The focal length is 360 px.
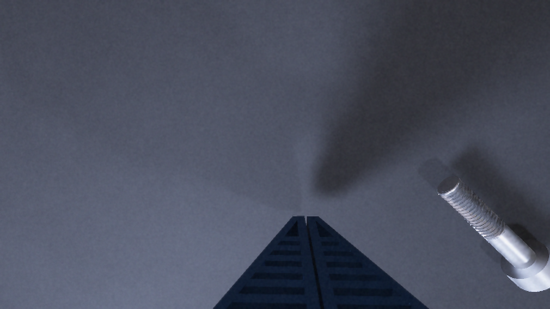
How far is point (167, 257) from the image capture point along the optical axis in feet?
0.595

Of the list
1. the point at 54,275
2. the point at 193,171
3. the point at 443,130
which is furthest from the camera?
the point at 54,275

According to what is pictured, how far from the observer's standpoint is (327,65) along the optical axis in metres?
0.137

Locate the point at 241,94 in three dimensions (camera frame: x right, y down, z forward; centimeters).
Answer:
(-1.3, -2.4, 14.5)

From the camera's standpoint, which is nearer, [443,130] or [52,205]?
[443,130]

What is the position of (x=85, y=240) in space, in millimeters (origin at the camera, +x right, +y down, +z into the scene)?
(-97, 44, 184)

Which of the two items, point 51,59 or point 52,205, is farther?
point 52,205

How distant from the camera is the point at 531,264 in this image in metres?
0.142

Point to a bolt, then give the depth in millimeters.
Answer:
(519,255), 141 millimeters

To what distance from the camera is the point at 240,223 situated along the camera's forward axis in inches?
6.63

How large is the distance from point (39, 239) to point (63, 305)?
45mm

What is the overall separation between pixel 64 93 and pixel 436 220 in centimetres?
16.9

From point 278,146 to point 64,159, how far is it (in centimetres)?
10.1

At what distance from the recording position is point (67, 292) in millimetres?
199

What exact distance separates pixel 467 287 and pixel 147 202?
0.154m

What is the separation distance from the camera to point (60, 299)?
202 millimetres

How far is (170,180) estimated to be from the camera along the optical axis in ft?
0.539

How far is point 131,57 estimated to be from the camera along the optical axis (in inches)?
5.71
